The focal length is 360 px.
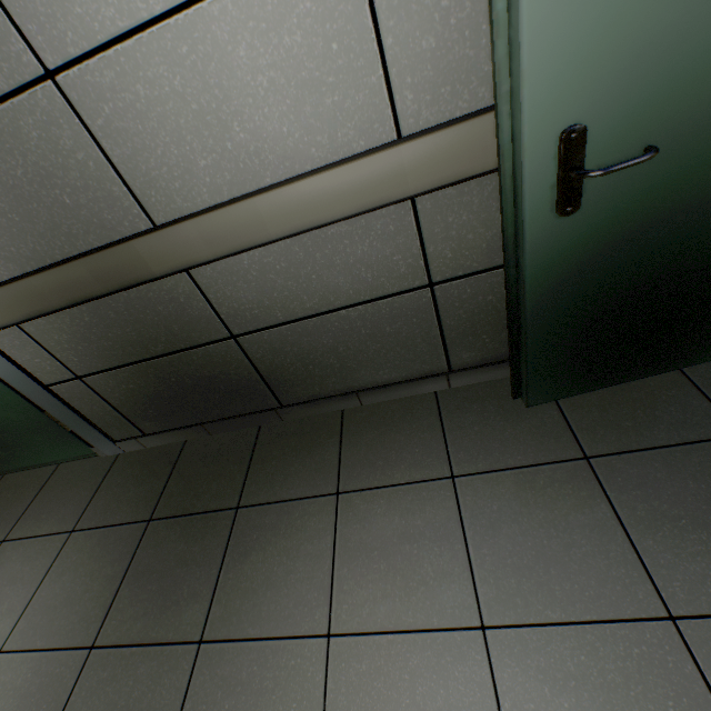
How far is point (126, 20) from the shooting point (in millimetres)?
944

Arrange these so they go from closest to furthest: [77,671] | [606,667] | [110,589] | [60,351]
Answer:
[606,667] < [77,671] < [110,589] < [60,351]

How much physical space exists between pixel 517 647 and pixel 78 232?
2.01m

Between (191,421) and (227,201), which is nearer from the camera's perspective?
(227,201)

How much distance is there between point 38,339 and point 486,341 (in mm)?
2093

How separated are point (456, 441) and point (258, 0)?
1606 mm

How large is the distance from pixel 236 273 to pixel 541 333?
1.19 metres

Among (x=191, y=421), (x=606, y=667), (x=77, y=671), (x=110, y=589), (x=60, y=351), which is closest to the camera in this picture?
(x=606, y=667)

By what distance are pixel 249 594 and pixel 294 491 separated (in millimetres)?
421

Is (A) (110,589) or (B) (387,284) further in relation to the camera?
(A) (110,589)

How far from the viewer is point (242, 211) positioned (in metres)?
1.21

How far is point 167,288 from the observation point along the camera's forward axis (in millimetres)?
1479

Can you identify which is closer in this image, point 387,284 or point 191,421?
point 387,284

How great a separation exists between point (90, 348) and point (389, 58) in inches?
68.3

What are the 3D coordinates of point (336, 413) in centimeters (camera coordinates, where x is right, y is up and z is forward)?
(-10, -31, 192)

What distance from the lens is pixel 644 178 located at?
968 mm

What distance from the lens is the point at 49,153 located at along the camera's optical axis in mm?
1157

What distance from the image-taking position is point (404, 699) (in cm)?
102

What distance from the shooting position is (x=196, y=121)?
1090 mm

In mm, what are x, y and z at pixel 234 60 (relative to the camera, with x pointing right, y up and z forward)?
(-337, 824, 993)

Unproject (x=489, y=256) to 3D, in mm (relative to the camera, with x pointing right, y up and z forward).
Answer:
(510, 379, 1354)

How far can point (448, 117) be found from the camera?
1067 mm

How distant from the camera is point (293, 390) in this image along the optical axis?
1867mm
